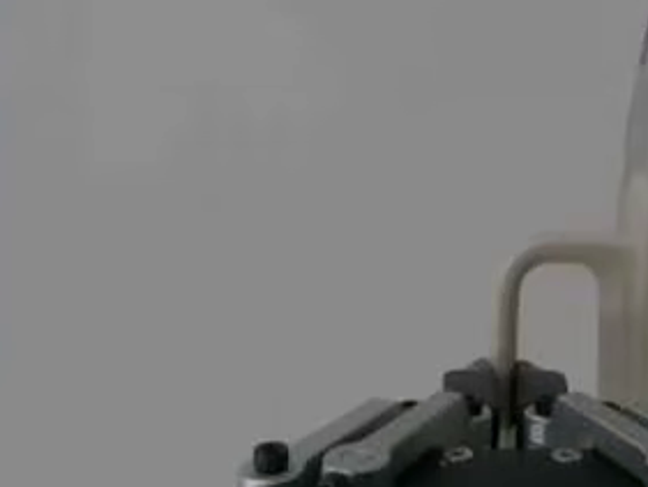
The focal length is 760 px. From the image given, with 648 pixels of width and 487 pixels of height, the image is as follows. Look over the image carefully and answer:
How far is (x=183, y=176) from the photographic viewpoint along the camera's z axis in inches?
21.62

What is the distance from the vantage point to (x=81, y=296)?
0.560 metres

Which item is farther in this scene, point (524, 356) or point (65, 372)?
point (65, 372)

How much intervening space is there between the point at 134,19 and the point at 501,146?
0.275 m

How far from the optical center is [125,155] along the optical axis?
55.8 centimetres

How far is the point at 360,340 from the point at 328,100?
0.548 ft

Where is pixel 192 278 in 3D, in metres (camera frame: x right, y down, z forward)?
(-0.087, 0.023, 0.545)

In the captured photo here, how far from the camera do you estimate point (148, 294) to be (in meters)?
0.550

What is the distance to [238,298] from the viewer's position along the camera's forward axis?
21.20 inches

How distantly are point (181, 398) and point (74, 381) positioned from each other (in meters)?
0.074

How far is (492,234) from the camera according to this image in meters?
0.515

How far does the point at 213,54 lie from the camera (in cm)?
54.8

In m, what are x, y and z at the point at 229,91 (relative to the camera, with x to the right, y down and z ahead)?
(-0.064, -0.107, 0.545)

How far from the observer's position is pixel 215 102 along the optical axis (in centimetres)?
54.7

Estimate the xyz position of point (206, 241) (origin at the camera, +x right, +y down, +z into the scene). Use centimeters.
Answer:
(-7.8, -0.2, 54.4)

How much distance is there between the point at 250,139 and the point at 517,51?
0.198 meters

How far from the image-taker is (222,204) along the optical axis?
54.3cm

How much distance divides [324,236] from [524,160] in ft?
0.488

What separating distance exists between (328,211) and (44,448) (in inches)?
9.80
